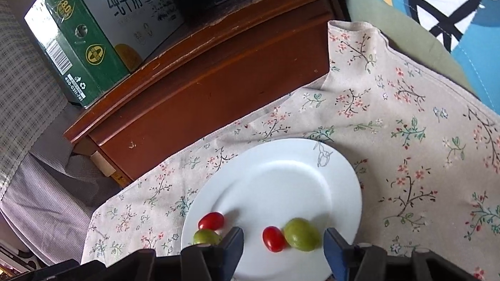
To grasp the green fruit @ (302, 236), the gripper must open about 3.3 cm.
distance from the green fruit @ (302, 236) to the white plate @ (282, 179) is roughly 9.5 cm
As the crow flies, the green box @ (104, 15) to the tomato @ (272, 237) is 36.3 cm.
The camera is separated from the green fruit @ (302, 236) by 22.1 cm.
